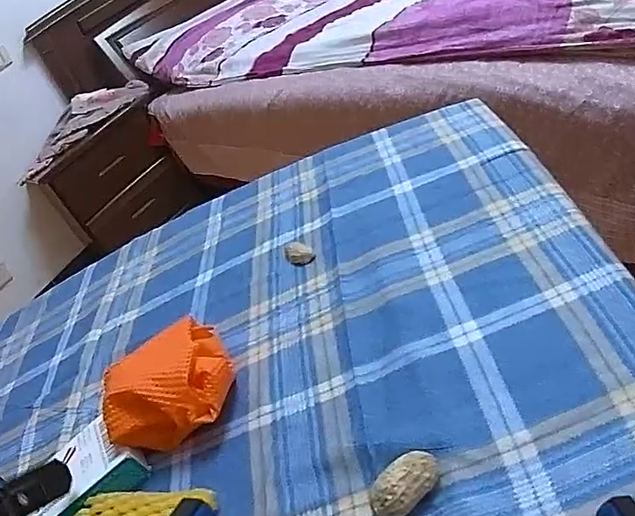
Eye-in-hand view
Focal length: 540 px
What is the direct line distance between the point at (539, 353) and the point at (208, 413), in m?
roughly 0.155 metres
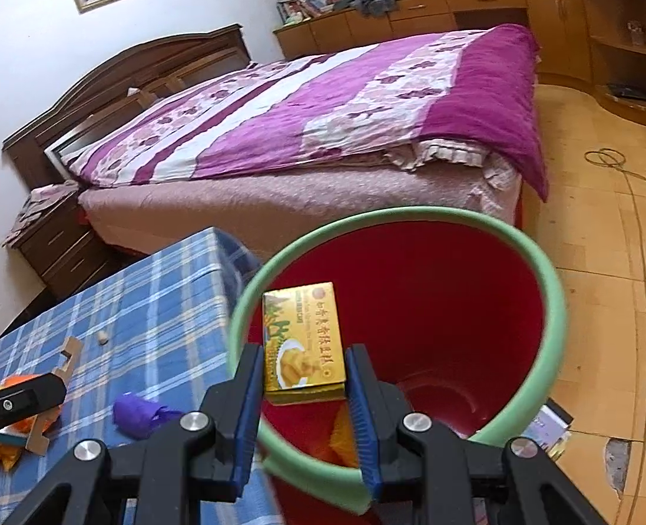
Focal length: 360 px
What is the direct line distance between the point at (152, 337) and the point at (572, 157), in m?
roughly 1.733 metres
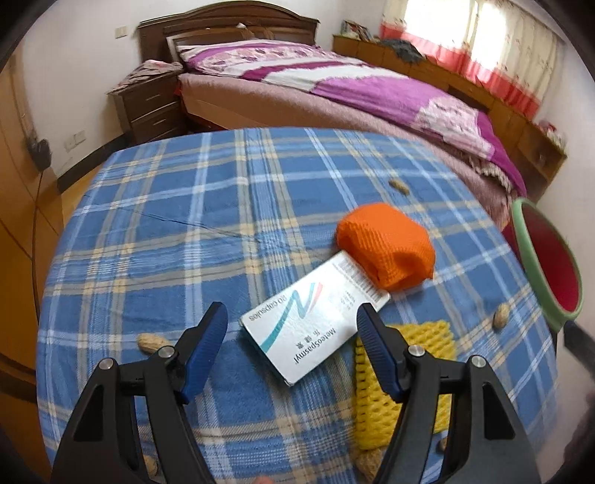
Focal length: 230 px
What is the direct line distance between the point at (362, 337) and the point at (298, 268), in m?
roughly 0.079 metres
